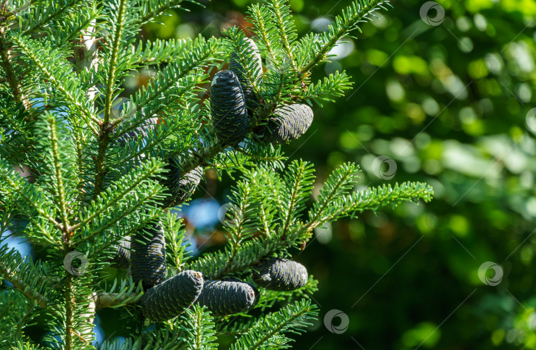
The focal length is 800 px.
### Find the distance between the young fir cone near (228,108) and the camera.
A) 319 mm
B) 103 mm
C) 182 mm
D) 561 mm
D)

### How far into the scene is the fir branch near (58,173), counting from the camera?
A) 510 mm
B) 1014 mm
A)

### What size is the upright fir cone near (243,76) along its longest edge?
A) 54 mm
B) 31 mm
A)

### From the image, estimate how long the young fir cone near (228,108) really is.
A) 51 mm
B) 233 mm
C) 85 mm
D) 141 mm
A)

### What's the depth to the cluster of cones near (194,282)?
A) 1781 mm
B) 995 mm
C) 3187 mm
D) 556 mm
D)

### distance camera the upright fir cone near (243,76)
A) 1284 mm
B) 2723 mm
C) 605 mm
C)

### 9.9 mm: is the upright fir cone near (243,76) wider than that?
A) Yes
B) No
A)

